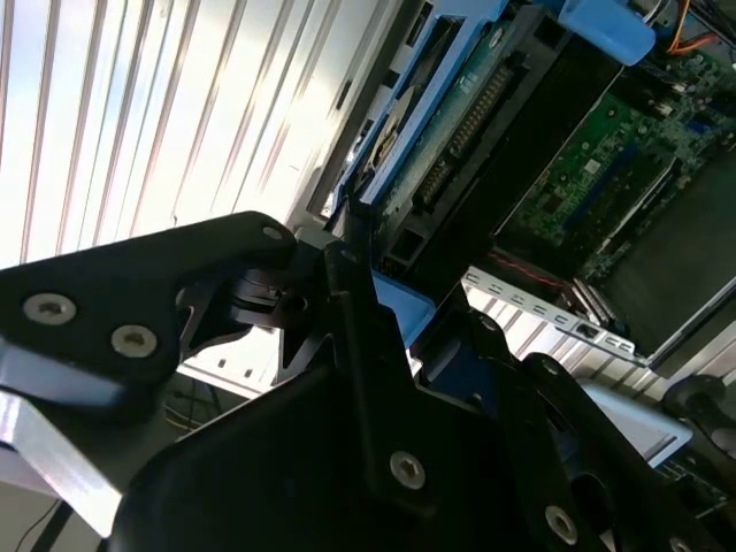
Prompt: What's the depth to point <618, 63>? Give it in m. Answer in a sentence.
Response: From the lens, point <618, 63> is about 0.11 m away.

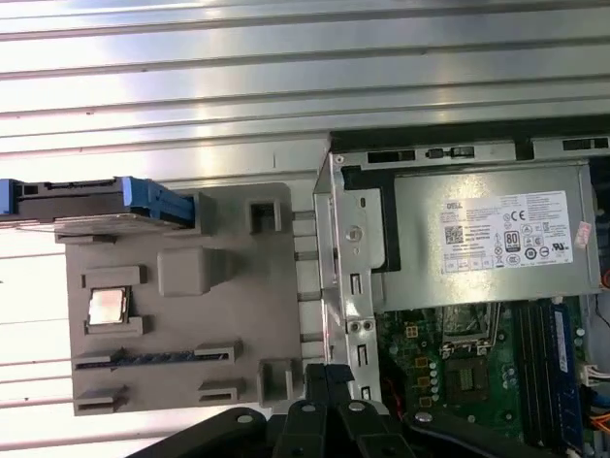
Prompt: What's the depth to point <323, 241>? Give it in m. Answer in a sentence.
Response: From the lens, point <323, 241> is about 0.37 m away.

